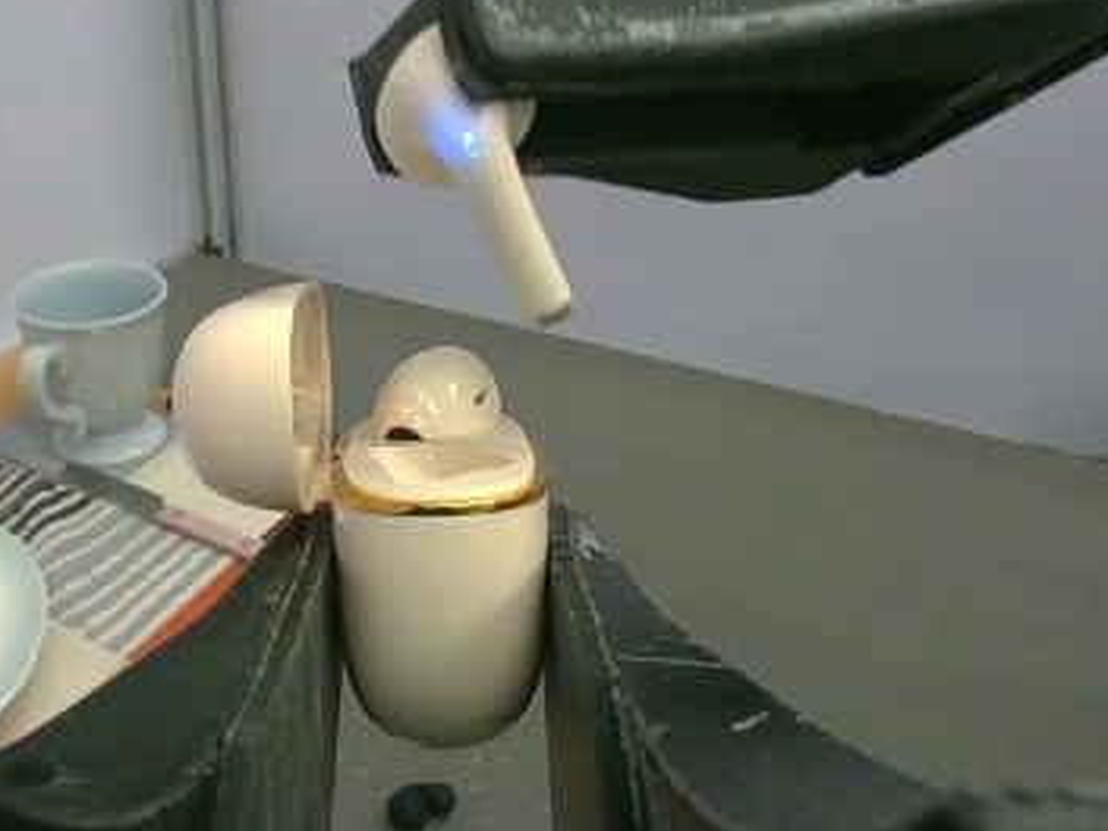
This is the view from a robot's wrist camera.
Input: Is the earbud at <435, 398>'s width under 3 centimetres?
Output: Yep
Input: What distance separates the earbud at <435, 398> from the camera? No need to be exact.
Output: ~12 centimetres
